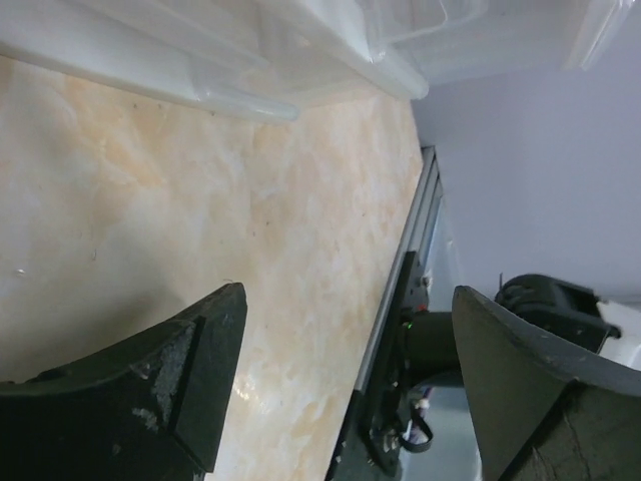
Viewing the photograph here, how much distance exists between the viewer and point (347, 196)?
302mm

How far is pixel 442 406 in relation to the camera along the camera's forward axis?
0.491 meters

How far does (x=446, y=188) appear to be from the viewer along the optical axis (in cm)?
62.8

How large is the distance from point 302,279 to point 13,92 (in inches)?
6.08

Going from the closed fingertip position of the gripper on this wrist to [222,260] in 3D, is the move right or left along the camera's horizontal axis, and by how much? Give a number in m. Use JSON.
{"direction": "left", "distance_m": 0.048}

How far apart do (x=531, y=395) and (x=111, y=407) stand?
0.076 metres

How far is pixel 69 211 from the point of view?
0.123 metres

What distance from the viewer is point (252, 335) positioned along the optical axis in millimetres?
194

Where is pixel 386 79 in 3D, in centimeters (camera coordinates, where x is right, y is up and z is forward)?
(2.4, 5.7, 15.3)

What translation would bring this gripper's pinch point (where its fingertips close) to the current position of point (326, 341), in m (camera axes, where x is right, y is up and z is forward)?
(-0.005, -0.041, 0.110)

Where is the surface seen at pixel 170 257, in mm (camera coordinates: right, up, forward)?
(-52, -6, 154)

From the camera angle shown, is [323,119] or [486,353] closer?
[486,353]

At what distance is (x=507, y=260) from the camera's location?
2.177 feet

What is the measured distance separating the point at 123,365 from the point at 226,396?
55 millimetres

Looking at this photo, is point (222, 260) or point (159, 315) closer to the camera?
point (159, 315)

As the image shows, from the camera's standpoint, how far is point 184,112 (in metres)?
0.166

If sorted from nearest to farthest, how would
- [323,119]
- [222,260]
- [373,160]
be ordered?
[222,260]
[323,119]
[373,160]

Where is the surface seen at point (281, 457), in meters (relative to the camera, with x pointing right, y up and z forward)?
(-0.018, -0.103, 0.207)

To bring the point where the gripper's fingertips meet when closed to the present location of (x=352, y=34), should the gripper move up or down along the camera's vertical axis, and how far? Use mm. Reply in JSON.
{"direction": "up", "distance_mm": 77}

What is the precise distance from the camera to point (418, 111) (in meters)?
0.572

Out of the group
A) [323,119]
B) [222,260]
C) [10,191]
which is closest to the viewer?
[10,191]

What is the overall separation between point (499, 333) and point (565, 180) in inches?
21.82

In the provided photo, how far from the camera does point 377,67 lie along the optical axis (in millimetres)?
139

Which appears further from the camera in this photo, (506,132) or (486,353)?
(506,132)

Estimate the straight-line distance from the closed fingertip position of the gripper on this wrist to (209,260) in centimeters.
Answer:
5.8

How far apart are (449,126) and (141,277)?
0.515 meters

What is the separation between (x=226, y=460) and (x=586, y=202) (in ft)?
1.906
